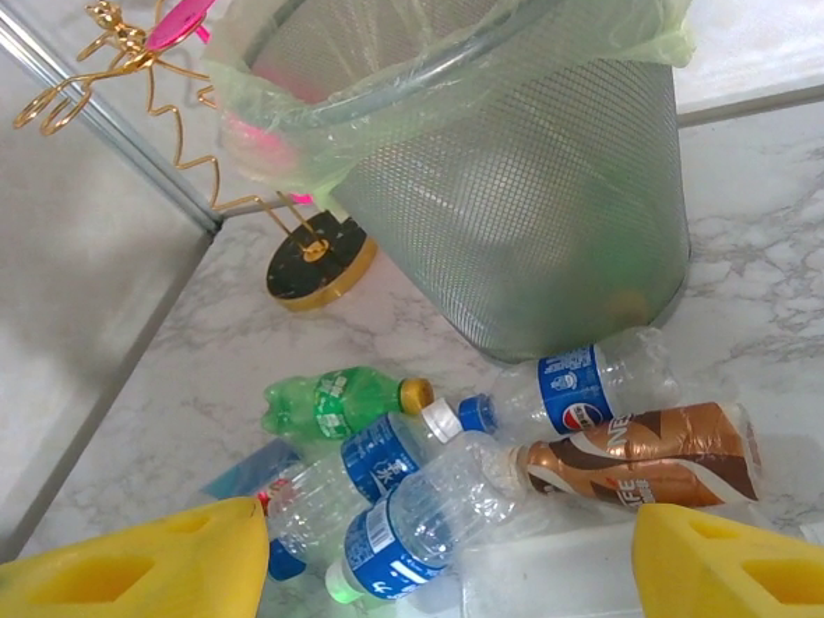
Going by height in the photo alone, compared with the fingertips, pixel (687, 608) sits lower.
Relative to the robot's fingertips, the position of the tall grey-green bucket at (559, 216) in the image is higher.
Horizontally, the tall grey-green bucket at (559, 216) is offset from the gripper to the right.
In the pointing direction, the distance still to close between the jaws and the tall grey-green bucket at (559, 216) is 233mm.
